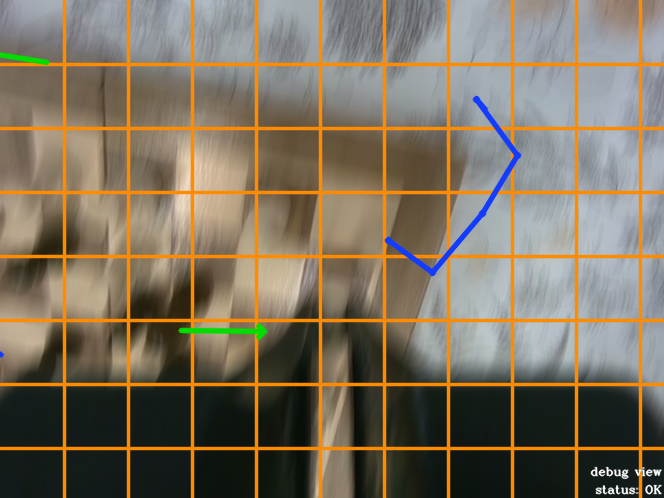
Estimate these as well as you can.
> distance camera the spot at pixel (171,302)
17.2 centimetres
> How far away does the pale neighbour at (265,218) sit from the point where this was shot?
14.9 centimetres
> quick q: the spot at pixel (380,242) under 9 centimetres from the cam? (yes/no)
no
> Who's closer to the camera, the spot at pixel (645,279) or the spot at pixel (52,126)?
the spot at pixel (52,126)
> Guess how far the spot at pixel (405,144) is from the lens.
15.7 centimetres
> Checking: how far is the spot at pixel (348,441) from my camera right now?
22.0 centimetres
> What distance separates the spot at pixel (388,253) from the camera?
17.5 centimetres
